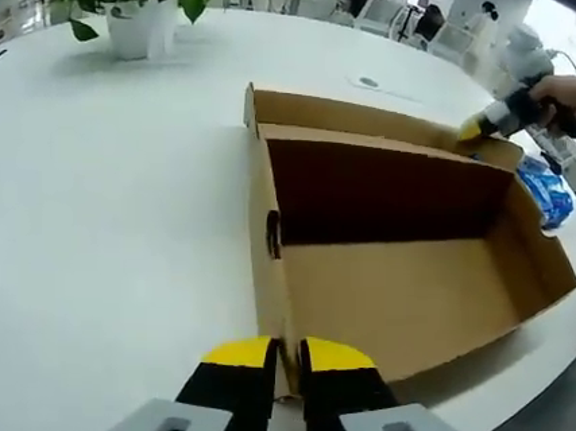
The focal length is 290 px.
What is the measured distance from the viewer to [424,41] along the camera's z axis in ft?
7.713

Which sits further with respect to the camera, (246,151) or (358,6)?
(358,6)

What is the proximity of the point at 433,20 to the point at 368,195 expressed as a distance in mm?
3214

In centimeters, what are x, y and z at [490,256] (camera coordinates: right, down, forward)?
(23.0, 4.9, 26.2)

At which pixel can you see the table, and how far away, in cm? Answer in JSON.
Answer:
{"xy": [74, 220], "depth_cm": 21.1}

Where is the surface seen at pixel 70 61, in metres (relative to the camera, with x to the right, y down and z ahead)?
(-0.476, -0.332, 0.414)

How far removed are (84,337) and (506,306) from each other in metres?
0.381

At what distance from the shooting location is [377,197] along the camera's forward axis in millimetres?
226

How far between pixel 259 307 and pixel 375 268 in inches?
4.22

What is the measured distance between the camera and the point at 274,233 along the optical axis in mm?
137

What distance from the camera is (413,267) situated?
9.28 inches

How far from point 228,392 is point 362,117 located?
34.7 centimetres

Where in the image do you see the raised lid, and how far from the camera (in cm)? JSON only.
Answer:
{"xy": [358, 112], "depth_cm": 34.1}

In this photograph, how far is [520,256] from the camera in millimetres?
237

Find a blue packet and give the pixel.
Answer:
[546, 190]

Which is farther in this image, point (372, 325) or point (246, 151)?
point (246, 151)

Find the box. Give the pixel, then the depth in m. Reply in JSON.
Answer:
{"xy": [412, 260], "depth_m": 0.241}

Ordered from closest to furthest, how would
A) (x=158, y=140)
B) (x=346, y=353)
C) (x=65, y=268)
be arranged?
1. (x=346, y=353)
2. (x=65, y=268)
3. (x=158, y=140)

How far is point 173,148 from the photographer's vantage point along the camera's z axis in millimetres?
292

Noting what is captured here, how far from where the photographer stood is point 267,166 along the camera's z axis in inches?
6.22

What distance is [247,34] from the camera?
0.608 meters
